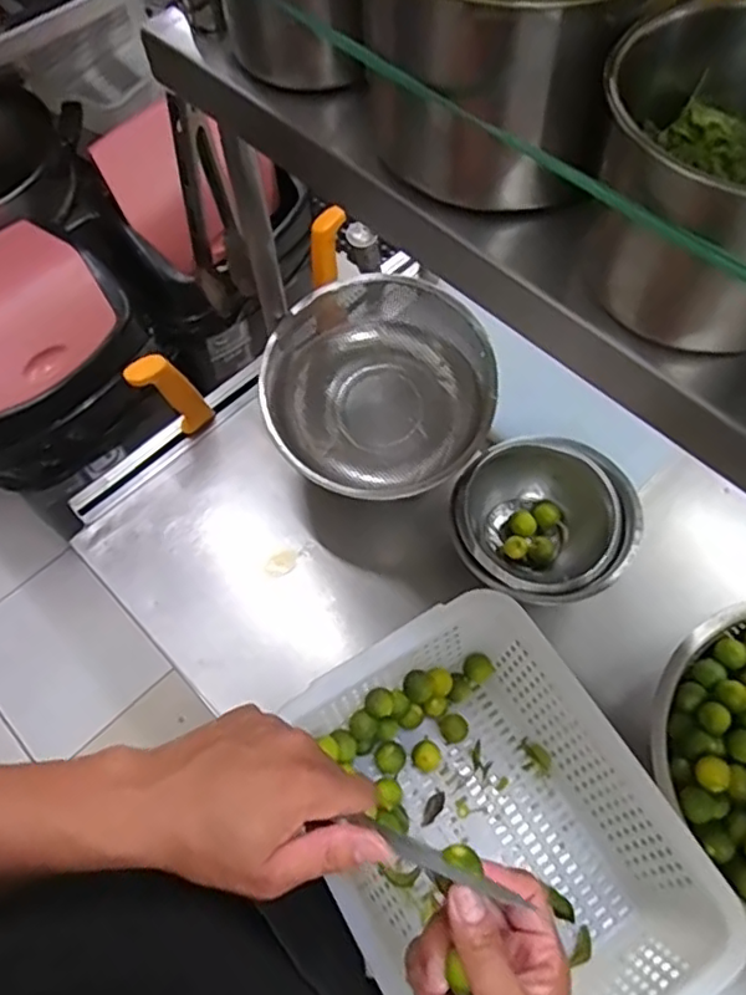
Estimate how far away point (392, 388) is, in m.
0.631
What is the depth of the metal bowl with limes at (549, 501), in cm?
66.6
